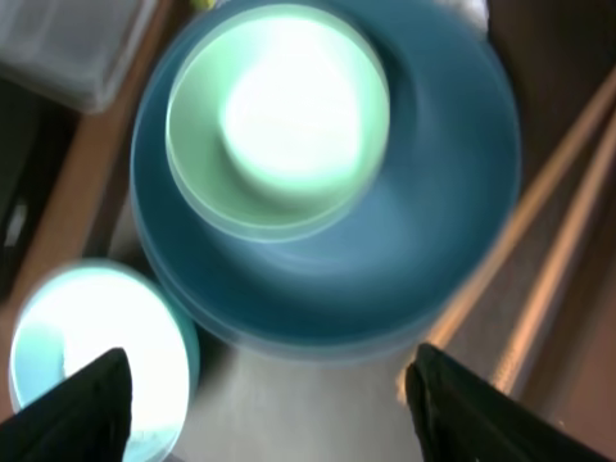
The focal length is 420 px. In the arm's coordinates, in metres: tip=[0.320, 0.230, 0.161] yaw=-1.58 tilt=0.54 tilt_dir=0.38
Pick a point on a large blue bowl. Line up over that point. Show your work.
Large blue bowl: pixel (336, 293)
Where the gripper would land: (322, 306)
Gap right in the picture ~ 0.008 m
Gap up in the picture ~ 0.008 m
Picture right, in the arm's axes = (cos(yaw), sin(yaw)) = (cos(-1.58), sin(-1.58)) = (-0.009, -1.000)
Picture up, in the arm's axes = (-sin(yaw), cos(yaw)) = (1.000, -0.009)
Move = gap right * picture right + gap up * picture up = 0.008 * (-0.009, -1.000) + 0.008 * (1.000, -0.009) = (0.008, -0.008) m
New position = tip + move = (0.320, 0.230) + (0.008, -0.008) = (0.328, 0.222) m
Length of the move = sqrt(0.008**2 + (-0.008)**2) = 0.011 m
Lined up to begin with (within 0.02 m)? 0.011 < 0.02, so yes
